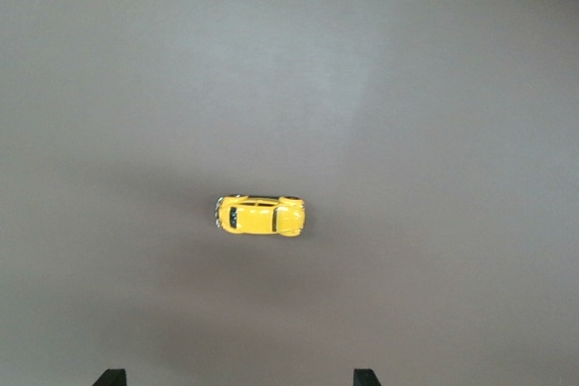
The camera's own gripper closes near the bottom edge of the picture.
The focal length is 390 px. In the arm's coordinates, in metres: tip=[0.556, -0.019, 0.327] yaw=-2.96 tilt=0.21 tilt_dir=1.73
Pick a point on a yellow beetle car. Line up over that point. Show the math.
Yellow beetle car: at (241, 213)
Spot straight below the gripper: (257, 208)
Offset right in the image: about -0.019 m
Offset up in the image: about -0.005 m
Image right, in the arm's axes = (cos(yaw), sin(yaw)) = (cos(-2.96), sin(-2.96)) = (-0.984, -0.181)
Image up, in the arm's axes = (-sin(yaw), cos(yaw)) = (0.181, -0.984)
Move = offset right * image right + offset up * image up = -0.019 * (-0.984, -0.181) + (-0.005) * (0.181, -0.984) = (0.018, 0.008) m
Target = tip + move = (0.556, -0.019) + (0.018, 0.008) = (0.574, -0.011) m
Distance to move = sqrt(0.018^2 + 0.008^2) = 0.01970 m
Lined up before moving (within 0.02 m)? 0.01970 < 0.02, so yes
